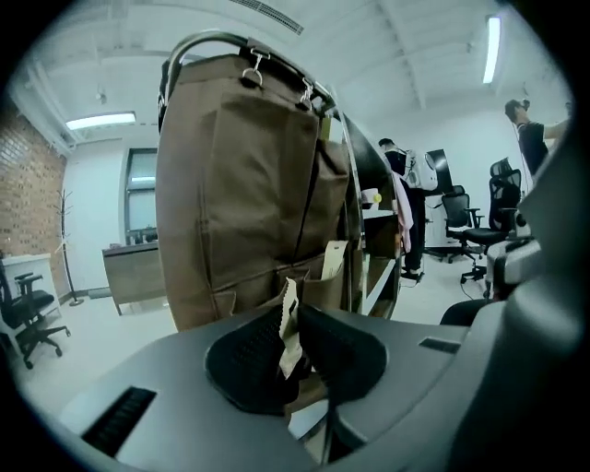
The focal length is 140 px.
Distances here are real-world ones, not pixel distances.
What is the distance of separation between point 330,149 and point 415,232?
1624 millimetres

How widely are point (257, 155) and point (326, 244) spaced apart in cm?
16.8

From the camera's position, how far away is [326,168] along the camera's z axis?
16.1cm

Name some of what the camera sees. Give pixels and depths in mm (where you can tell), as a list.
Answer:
- brown fabric bag (241,175): 116 mm
- person (406,183): 1234 mm
- pale packet (290,317)

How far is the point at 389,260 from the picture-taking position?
0.799 m

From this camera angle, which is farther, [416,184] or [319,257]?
[416,184]

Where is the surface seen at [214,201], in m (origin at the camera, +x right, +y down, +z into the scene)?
(-0.068, -0.029, 0.108)

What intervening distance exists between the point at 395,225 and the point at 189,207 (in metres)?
1.046

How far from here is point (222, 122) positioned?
0.298 ft

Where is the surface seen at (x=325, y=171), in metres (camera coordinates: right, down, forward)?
(0.040, -0.078, 0.162)

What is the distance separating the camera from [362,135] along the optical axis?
0.354 m

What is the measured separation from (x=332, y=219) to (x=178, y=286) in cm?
21.6

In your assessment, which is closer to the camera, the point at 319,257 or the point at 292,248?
the point at 292,248

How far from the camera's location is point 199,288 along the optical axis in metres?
0.120

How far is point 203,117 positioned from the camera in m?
0.107

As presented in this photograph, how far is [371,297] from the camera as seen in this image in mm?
445

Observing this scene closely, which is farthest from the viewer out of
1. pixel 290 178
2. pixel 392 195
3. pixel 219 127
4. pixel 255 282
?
pixel 392 195

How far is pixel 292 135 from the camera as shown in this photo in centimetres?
12.4
